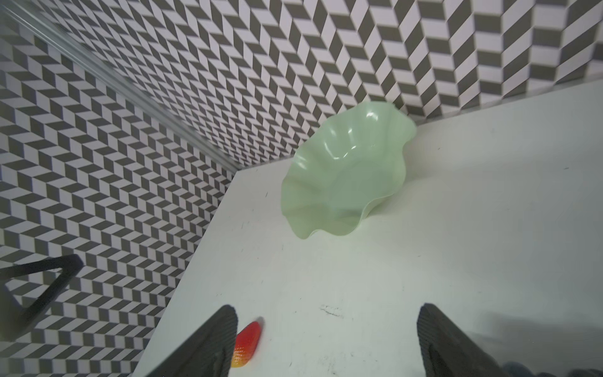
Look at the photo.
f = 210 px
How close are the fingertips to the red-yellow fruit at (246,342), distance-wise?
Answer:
roughly 27.6 cm
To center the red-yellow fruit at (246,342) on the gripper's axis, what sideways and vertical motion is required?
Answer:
left by 9.3 cm, down by 23.1 cm
